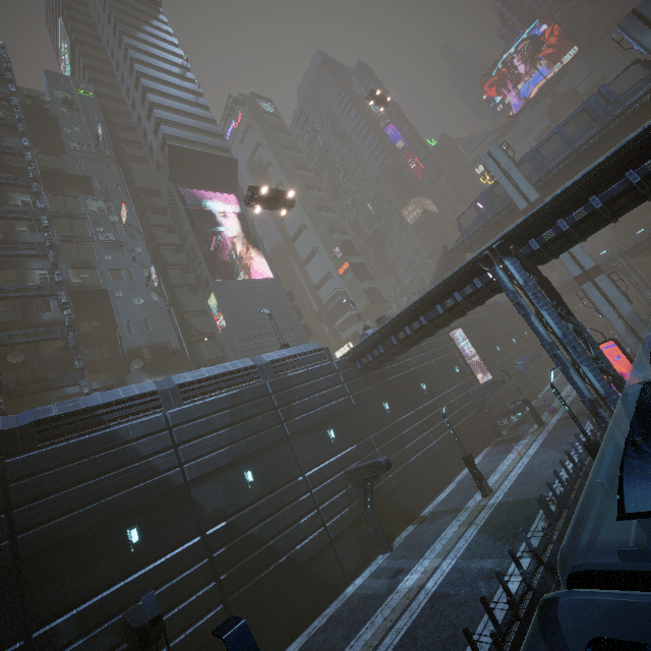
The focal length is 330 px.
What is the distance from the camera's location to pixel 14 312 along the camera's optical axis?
2603 centimetres

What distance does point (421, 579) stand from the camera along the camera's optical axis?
14.6 meters

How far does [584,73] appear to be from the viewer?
7975 cm

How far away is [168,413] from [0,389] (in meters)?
14.8

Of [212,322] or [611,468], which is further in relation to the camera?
[212,322]

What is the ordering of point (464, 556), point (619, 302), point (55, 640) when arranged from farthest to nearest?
1. point (619, 302)
2. point (464, 556)
3. point (55, 640)

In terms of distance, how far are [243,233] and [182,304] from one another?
15532mm

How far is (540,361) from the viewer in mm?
46750

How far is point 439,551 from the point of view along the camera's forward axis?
52.8 ft

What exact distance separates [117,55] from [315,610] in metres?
69.2

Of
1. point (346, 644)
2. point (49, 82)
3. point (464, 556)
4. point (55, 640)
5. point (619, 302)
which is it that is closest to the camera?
point (55, 640)

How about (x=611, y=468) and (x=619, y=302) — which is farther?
(x=619, y=302)

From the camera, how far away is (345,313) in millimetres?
61344

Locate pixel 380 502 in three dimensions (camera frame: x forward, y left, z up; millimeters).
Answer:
(20969, -3571, -11435)

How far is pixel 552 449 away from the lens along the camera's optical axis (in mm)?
21828

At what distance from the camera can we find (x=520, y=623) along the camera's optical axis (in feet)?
29.3

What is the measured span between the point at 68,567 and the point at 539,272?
25171mm

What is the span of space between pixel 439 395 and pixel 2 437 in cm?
2914

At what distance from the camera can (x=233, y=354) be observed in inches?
1353

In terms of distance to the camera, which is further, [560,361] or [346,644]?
[560,361]

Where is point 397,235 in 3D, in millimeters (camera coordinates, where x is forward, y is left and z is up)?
(75000, -16523, 20742)

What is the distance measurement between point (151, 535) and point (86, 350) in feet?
80.0

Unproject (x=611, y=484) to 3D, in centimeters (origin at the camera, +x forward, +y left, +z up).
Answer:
(616, -542, -301)
